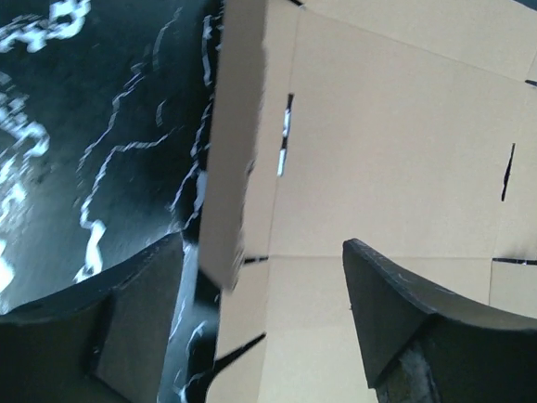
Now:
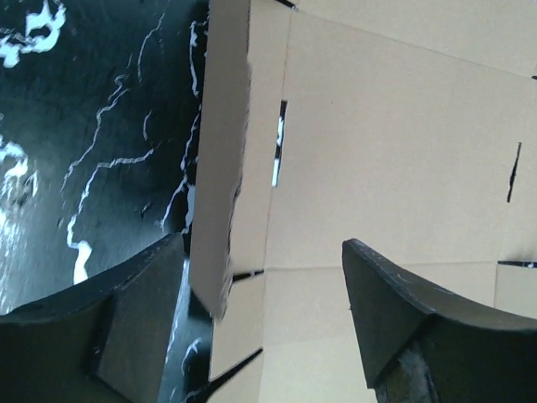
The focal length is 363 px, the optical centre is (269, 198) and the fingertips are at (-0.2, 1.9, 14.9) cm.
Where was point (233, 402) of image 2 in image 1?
[236, 385]
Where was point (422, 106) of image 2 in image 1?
[421, 104]
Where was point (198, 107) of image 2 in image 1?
[209, 96]
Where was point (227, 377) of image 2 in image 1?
[232, 359]
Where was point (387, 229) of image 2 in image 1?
[386, 223]
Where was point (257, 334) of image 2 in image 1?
[260, 319]
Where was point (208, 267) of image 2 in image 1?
[217, 249]
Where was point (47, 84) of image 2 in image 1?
[69, 69]
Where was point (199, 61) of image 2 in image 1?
[213, 53]
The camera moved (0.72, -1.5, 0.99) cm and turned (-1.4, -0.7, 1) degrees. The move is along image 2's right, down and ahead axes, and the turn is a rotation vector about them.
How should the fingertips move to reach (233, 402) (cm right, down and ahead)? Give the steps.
In image 1: (236, 385)
Lens distortion: small
Without the rotation = (236, 385) rotated by (1.4, 0.7, -1) degrees = (244, 374)
Parallax in y = 374 - 402 = -28 px
Pixels from centre = 374 - 198 = 176 px
Depth = (focal length * move down - pixels from centre * move ahead) / parallax = (363 * (-1.5) - 176 * 0.99) / (-28) = (-544.5 - 174.24) / (-28) = -718.74 / (-28) = 25.7 cm
Right of the camera = (x - centre x) * depth / focal length = (233 - 269) * 25.7 / 363 = -2.5 cm
Down from the camera = (y - centre y) * depth / focal length = (402 - 198) * 25.7 / 363 = 14.4 cm
From the fingertips = (right, down, depth) - fingertips = (-2.5, 14.4, 25.7) - (-0.2, 1.9, 14.9) = (-2.3, 12.5, 10.8) cm
Is that point where the fingertips would close? no
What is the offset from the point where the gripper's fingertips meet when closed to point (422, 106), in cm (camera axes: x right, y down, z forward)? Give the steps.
In image 1: (421, 104)
Lens distortion: small
Without the rotation = (421, 104) rotated by (1.4, 0.7, -1) degrees = (426, 91)
Parallax in y = 91 - 106 = -15 px
Pixels from centre = 91 - 198 = -107 px
Depth = (focal length * move down - pixels from centre * move ahead) / parallax = (363 * (-1.5) - (-107) * 0.99) / (-15) = (-544.5 - (-105.93)) / (-15) = -438.57 / (-15) = 29.2 cm
Right of the camera = (x - centre x) * depth / focal length = (422 - 269) * 29.2 / 363 = 12.3 cm
Down from the camera = (y - centre y) * depth / focal length = (106 - 198) * 29.2 / 363 = -7.4 cm
From the fingertips = (right, down, depth) - fingertips = (12.3, -7.4, 29.2) - (-0.2, 1.9, 14.9) = (12.5, -9.3, 14.3) cm
Is that point where the fingertips would close? no
